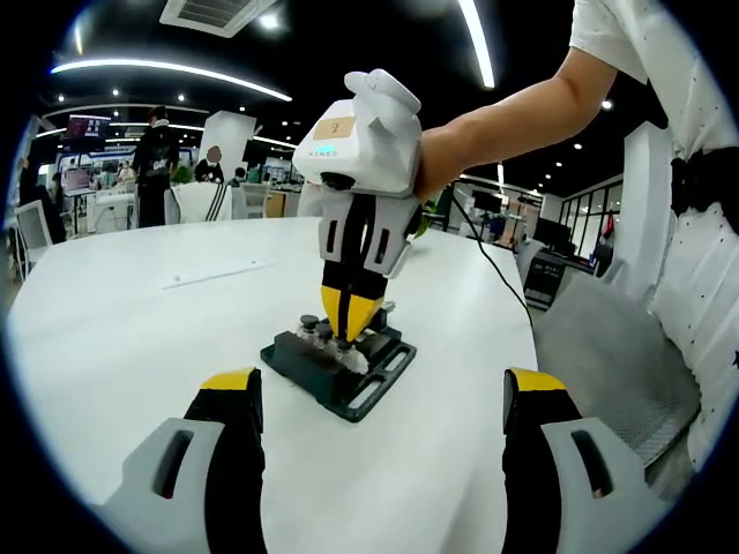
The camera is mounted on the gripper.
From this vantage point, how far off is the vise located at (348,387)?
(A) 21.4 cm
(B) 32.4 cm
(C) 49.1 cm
A
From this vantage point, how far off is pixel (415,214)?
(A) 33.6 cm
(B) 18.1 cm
B
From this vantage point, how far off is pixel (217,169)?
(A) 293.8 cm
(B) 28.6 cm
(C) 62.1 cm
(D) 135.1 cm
A
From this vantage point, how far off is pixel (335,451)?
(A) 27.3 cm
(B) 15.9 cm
B
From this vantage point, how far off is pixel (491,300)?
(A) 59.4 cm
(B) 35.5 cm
A
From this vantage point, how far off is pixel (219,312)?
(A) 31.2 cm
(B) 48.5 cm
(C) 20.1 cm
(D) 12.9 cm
A
